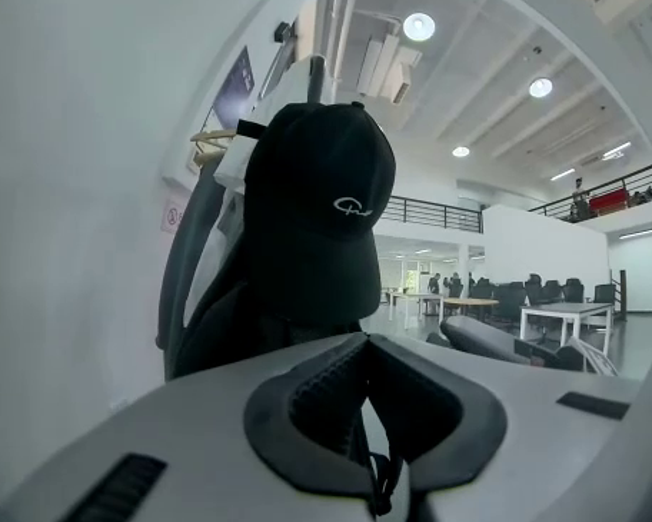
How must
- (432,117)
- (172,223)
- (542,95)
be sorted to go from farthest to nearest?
(432,117), (542,95), (172,223)

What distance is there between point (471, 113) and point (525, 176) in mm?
3556

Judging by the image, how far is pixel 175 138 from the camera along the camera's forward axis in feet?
2.22

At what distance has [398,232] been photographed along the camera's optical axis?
18.890ft

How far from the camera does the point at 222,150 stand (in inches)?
21.96

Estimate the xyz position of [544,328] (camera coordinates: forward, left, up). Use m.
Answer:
(2.579, -3.652, -1.335)

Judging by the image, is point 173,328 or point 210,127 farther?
point 210,127

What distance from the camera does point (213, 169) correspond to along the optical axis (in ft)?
1.75

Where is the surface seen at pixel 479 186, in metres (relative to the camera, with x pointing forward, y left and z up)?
(5.660, -4.987, 2.360)

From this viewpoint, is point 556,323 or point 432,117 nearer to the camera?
point 556,323

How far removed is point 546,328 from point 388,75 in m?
5.87

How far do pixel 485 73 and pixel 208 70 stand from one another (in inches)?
232.37

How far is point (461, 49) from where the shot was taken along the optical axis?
2.65 m

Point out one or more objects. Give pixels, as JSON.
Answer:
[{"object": "black cap", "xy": [323, 203]}]

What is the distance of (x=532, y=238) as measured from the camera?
405.2 cm

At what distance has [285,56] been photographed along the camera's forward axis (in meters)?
2.28

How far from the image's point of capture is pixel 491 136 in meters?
4.89

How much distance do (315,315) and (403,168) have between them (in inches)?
264.61
